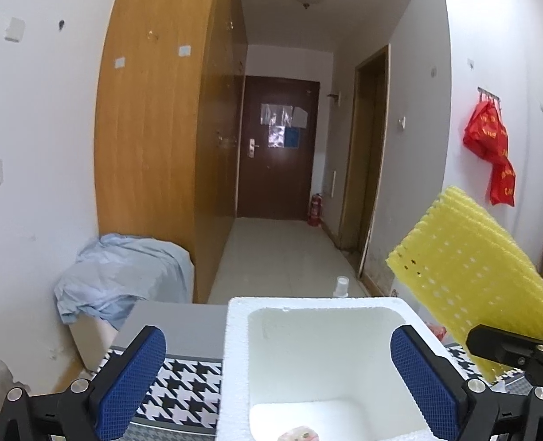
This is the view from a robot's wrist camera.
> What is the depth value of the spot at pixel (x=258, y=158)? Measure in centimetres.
Along the camera's viewing axis, the spot at pixel (x=258, y=158) is 375.7 centimetres out.
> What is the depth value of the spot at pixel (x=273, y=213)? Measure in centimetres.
Along the camera's viewing axis, the spot at pixel (x=273, y=213) is 397.2 centimetres out.
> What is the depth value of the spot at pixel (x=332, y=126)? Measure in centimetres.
Along the camera's viewing axis, the spot at pixel (x=332, y=126) is 344.1 centimetres out.
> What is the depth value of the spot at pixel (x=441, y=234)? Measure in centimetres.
Along the camera's viewing axis, the spot at pixel (x=441, y=234) is 13.6 centimetres out.
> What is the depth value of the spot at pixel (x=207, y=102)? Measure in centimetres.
Along the camera's viewing axis, the spot at pixel (x=207, y=102) is 139.5 centimetres out.
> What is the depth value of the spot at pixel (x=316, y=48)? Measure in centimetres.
Along the camera's viewing axis, the spot at pixel (x=316, y=48) is 332.1 centimetres out.
